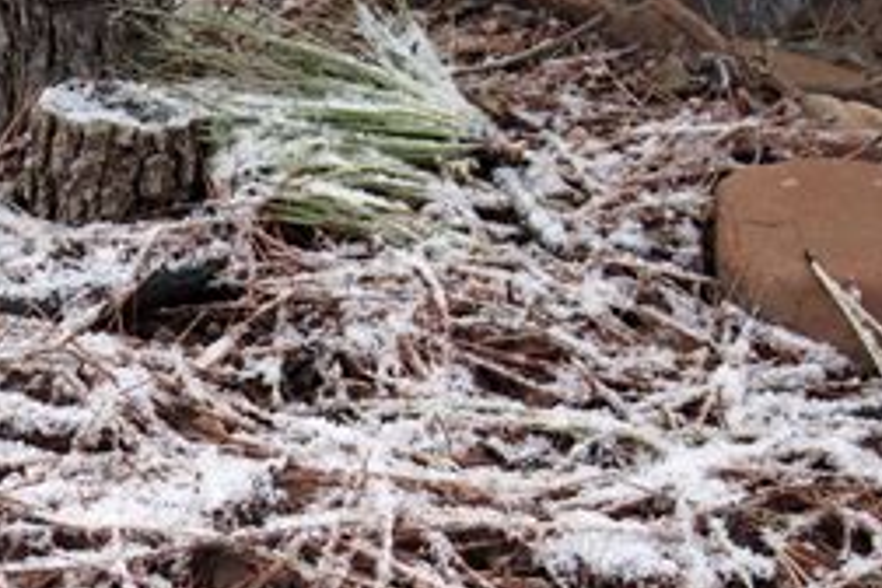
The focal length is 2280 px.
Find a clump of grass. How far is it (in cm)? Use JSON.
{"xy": [323, 113], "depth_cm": 168.0}
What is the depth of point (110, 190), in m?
1.575
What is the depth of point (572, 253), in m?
1.579
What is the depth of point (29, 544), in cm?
129.2
